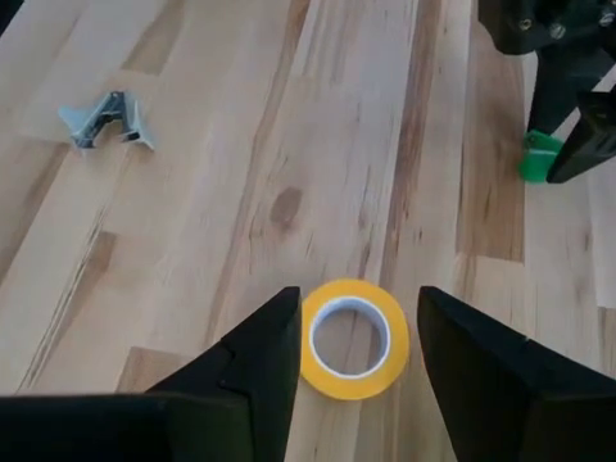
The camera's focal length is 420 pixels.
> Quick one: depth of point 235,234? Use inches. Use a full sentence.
Point 235,234 appears at a camera distance of 10.5 inches.
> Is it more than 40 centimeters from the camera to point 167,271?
No
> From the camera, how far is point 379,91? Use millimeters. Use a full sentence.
Point 379,91 appears at a camera distance of 309 millimeters.
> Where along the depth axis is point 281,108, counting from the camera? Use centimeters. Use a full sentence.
The camera sees point 281,108 at a depth of 30.3 centimeters.
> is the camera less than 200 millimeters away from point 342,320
No
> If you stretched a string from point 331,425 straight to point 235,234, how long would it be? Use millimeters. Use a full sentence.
A string stretched from point 331,425 to point 235,234 would measure 126 millimeters.
